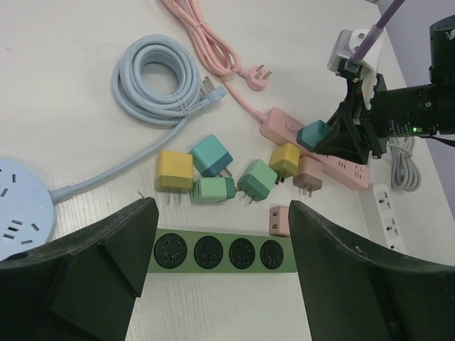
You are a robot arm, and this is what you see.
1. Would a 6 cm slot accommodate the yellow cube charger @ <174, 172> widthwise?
yes
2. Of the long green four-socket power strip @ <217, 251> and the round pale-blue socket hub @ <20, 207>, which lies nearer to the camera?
the round pale-blue socket hub
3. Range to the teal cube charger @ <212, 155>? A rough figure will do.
36 cm
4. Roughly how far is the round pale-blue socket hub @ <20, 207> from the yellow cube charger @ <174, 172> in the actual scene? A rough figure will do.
15 cm
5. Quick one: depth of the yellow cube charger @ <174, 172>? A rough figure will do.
32 cm
